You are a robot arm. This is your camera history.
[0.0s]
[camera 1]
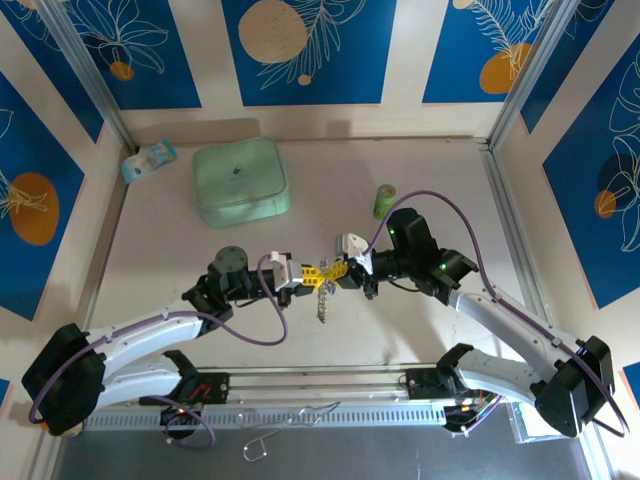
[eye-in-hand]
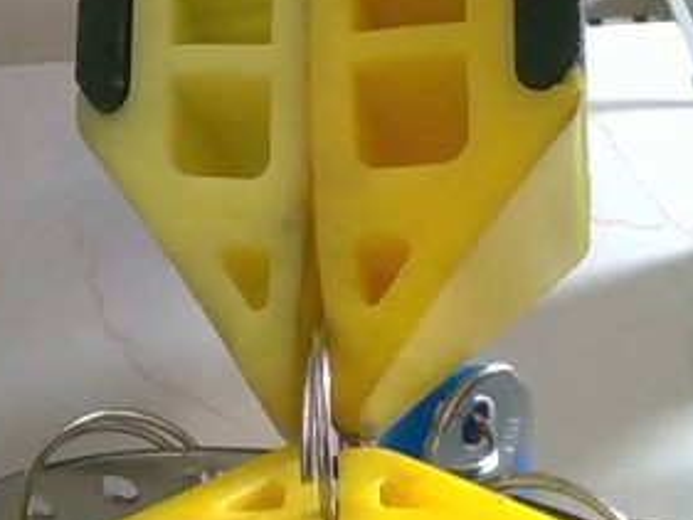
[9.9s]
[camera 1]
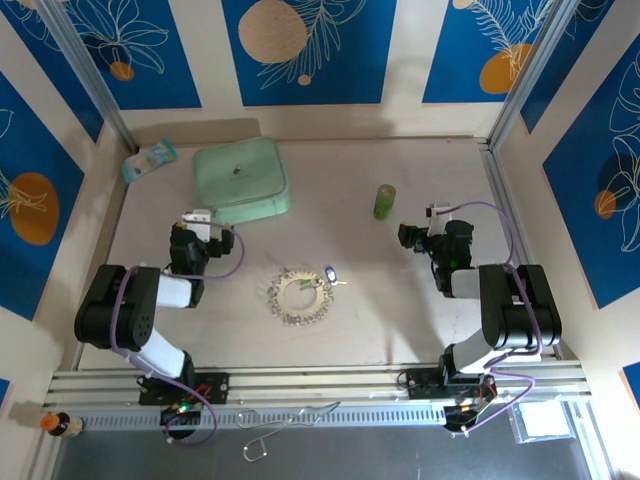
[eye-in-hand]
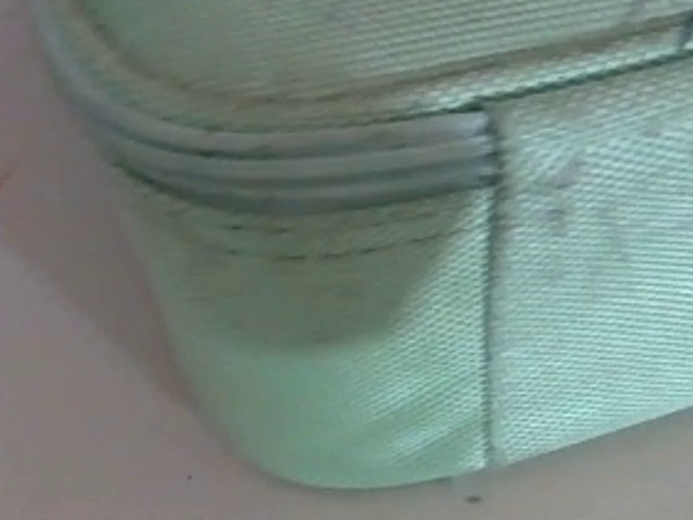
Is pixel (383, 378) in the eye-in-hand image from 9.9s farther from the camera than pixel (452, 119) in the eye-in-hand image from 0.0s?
yes
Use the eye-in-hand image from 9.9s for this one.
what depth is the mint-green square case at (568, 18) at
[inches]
4.7 inches
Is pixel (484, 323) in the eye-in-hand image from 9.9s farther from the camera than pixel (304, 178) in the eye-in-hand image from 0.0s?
yes
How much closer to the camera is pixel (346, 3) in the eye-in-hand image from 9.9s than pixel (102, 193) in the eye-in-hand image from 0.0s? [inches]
16.0 inches
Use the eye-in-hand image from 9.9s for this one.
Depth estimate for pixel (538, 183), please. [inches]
4.7 inches
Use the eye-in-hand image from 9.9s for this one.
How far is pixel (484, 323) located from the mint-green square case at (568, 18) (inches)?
1.7 inches
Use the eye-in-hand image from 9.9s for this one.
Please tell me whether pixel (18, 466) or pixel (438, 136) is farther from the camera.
pixel (18, 466)
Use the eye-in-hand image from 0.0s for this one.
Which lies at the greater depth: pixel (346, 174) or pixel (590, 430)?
pixel (590, 430)
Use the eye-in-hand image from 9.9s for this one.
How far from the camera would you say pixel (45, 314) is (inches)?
8.2 inches
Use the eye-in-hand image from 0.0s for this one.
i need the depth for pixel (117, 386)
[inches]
16.4 inches
